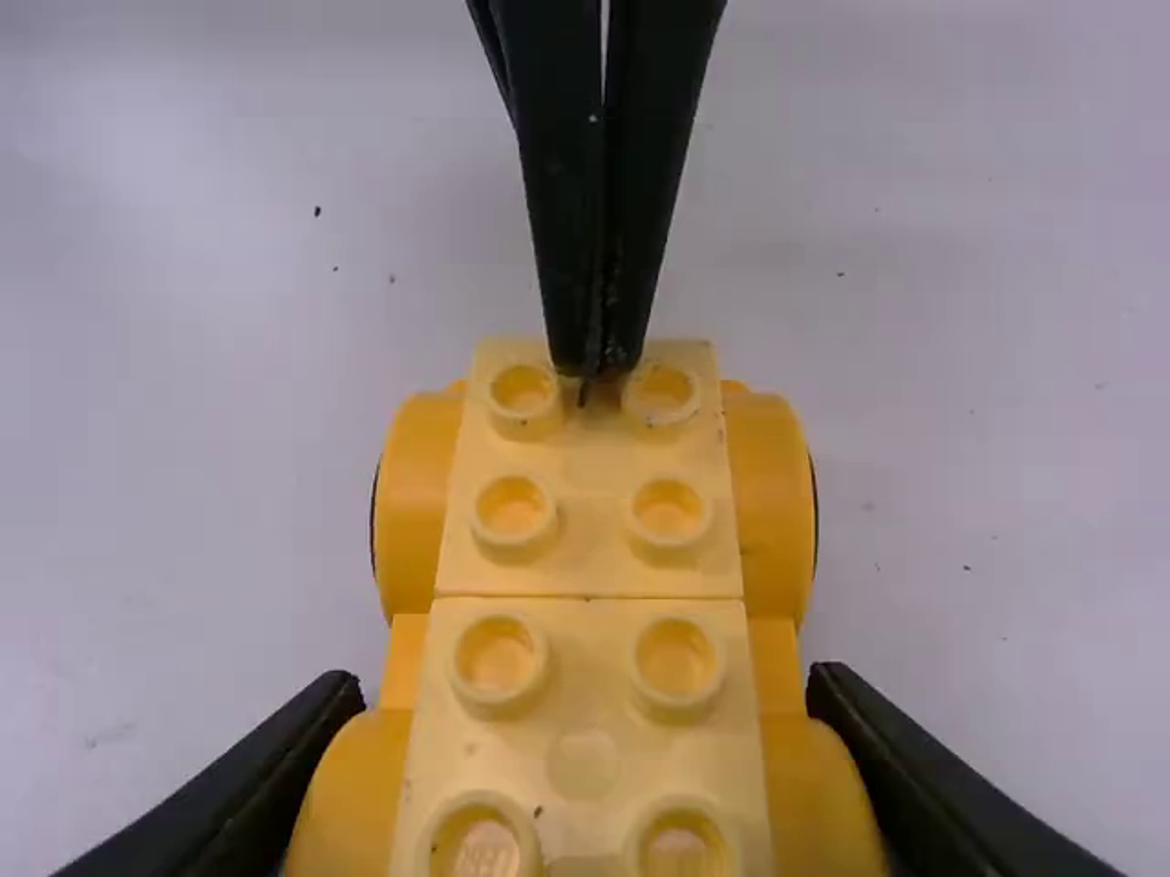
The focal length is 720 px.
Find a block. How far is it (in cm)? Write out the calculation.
Pixel: (587, 729)
Endpoints: (412, 737), (759, 737)
Size in the image = 759 - 412 = 347 px
True size ≈ 3.2 cm
Depth = focal length * true size / size in the image = 720 * 3.2 / 347 = 6.6 cm
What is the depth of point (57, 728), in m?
0.105
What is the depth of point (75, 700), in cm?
10.7
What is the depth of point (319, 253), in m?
0.168
